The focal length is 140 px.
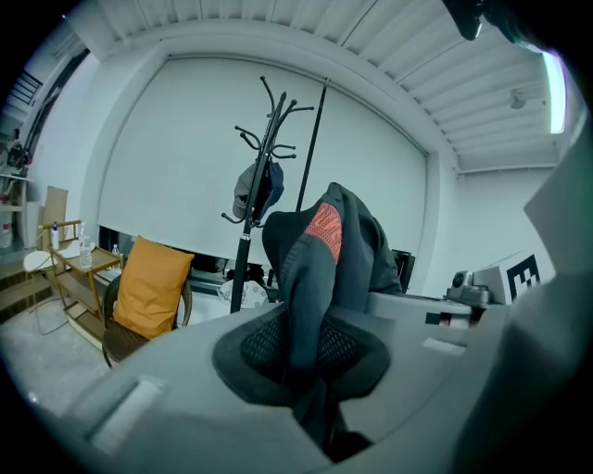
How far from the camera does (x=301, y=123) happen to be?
943mm

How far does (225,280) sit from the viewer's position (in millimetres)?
1163

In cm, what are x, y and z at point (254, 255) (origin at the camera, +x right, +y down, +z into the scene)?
(-29.3, 14.4, 93.7)

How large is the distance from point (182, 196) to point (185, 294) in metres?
0.626

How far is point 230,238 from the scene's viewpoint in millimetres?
884

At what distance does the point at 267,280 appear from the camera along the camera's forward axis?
141.5cm

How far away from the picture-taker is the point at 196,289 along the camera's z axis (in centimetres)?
93.4

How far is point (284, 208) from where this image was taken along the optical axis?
3.191 feet

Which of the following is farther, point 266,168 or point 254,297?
point 254,297

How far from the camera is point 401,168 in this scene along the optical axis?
1298mm

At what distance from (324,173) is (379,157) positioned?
69.9cm

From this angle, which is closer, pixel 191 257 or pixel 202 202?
pixel 191 257

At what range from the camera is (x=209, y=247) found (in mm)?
849

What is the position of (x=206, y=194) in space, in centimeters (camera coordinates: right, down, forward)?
(-59.8, -26.8, 81.3)

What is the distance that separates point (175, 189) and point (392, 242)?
196.1 cm

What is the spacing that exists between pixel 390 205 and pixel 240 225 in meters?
1.414

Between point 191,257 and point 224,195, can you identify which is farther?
point 224,195

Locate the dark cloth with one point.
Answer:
[324, 250]
